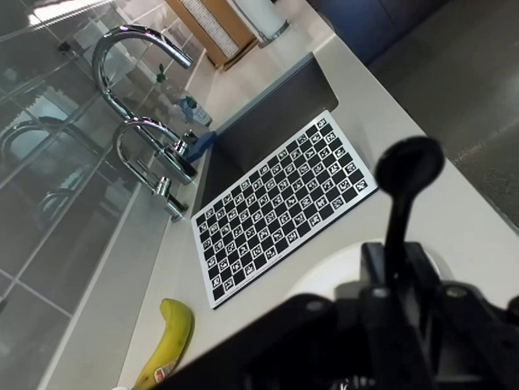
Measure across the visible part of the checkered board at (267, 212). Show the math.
True size ≈ 29.7 cm
Endpoints: (200, 262), (353, 149)
Size in pixels = √((353 − 200)² + (262 − 149)²) = 190 px
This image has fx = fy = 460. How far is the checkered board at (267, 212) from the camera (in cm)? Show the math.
Depth = focal length × true size ÷ size in pixels = 460 × 29.7 ÷ 190 = 71.9 cm
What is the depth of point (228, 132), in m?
1.496
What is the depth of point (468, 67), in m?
2.720
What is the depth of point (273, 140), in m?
1.499
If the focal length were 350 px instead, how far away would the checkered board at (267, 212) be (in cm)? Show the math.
Depth = focal length × true size ÷ size in pixels = 350 × 29.7 ÷ 190 = 54.7 cm
